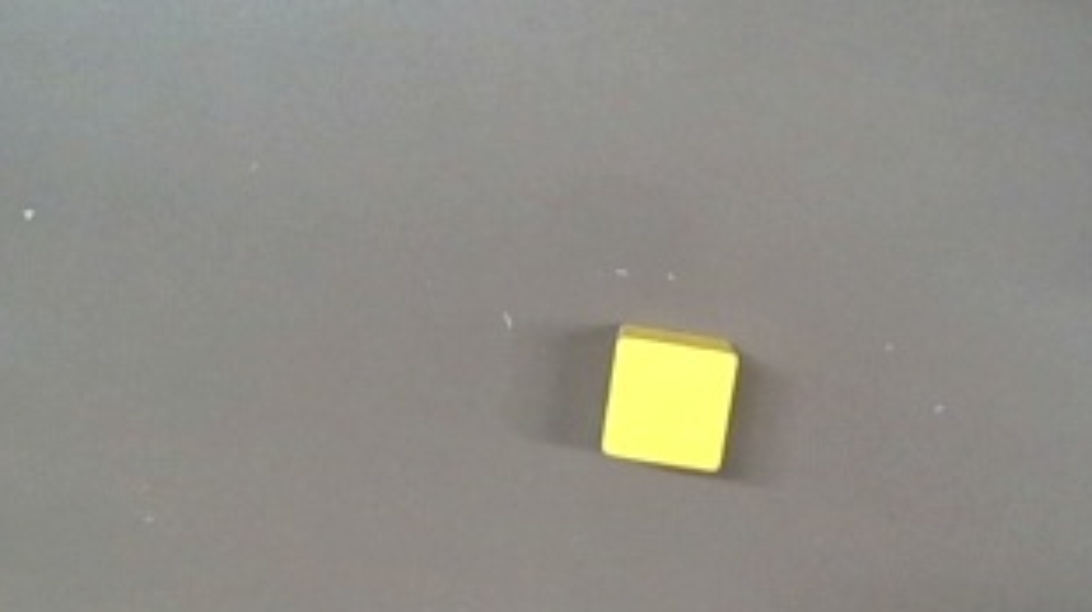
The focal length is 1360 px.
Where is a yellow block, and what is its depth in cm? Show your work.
Pixel: (670, 389)
Edge pixels: (660, 462), (680, 334)
Apparent span = √((680 - 660)² + (462 - 334)²) = 130 px
Real span ≈ 5.3 cm
Depth = focal length · real span / apparent span = 1360 · 5.3 / 130 = 55.4 cm
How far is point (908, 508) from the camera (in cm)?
60.8
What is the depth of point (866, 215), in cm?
58.1
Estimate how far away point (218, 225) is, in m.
0.60
